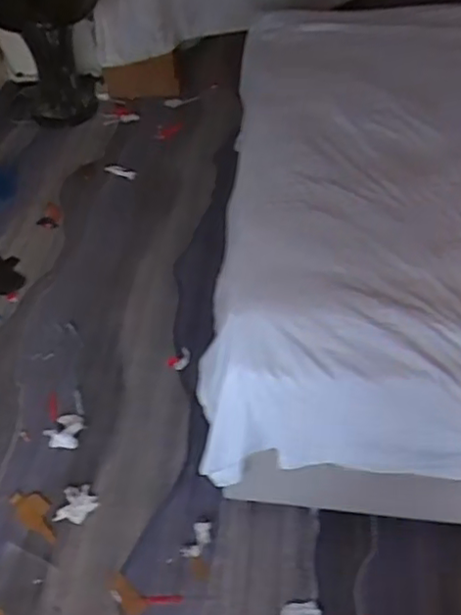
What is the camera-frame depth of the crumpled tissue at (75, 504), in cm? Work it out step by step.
Edge pixels: (52, 520), (89, 485)
Actual size across the view ~ 12.0 cm
Size in the image = sqrt((89 - 52)**2 + (520 - 485)**2) = 51 px
Focal length ~ 630 px
Depth = focal length * actual size / size in the image = 630 * 12.0 / 51 = 148.2 cm
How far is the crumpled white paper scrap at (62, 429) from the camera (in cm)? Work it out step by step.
Edge pixels: (43, 431), (81, 430)
Actual size across the view ~ 9.7 cm
Size in the image = sqrt((81 - 43)**2 + (431 - 430)**2) = 38 px
Depth = focal length * actual size / size in the image = 630 * 9.7 / 38 = 160.8 cm
